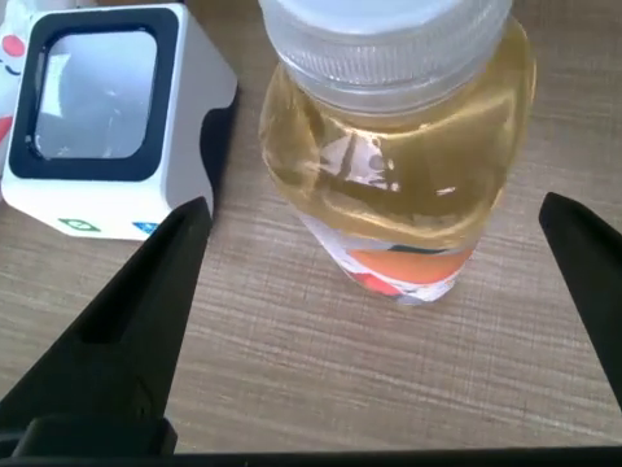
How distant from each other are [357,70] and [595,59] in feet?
0.83

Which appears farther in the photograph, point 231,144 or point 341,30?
point 231,144

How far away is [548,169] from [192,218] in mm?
204

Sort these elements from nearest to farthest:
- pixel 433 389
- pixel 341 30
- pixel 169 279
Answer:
pixel 341 30
pixel 169 279
pixel 433 389

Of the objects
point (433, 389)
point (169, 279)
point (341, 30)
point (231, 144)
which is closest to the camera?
point (341, 30)

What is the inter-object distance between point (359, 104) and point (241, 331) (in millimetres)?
188

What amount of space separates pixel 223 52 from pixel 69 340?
0.27m

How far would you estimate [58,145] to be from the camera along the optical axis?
0.769 feet

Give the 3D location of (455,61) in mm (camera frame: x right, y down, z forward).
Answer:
(25, -30, 72)

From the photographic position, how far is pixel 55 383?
0.07 metres

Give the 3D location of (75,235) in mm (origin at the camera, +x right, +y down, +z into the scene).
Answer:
(-147, 1, 276)

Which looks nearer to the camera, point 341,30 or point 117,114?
point 341,30

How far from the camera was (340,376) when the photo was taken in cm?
22.3

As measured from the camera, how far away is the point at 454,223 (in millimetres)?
102

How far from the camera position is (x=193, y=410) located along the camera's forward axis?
23.7cm

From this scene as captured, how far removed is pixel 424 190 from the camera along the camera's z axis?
9.6 centimetres

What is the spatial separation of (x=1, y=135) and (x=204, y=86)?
12.7cm

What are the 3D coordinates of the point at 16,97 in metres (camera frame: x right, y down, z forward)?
(-0.175, -0.081, 0.263)

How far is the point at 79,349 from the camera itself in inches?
3.05

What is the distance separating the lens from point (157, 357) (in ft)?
0.29

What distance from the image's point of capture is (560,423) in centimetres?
19.0

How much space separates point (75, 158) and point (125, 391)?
0.619 feet

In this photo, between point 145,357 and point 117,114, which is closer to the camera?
point 145,357
